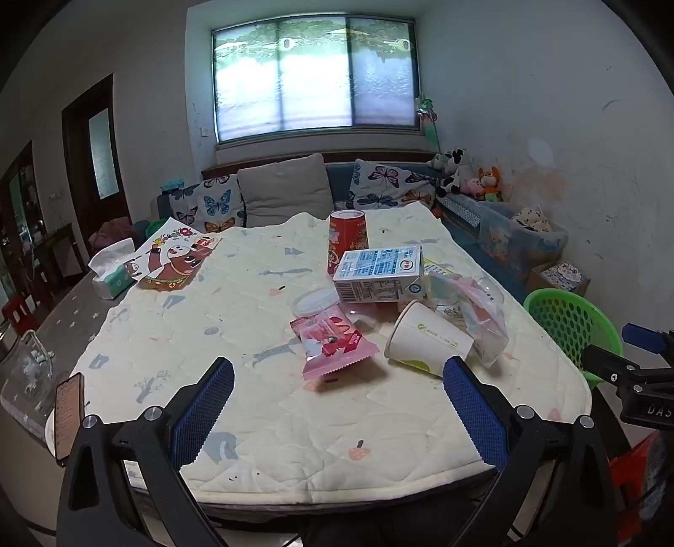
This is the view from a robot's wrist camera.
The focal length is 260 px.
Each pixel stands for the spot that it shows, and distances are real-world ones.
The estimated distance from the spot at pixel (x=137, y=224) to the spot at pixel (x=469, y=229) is 2.36 metres.
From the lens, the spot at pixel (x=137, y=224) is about 1.55 metres away.
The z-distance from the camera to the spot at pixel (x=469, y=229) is 1.36 metres.
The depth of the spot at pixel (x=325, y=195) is 1.65 metres.
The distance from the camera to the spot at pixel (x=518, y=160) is 1.06 metres.
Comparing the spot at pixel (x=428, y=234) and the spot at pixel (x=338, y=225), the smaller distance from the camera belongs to the spot at pixel (x=338, y=225).
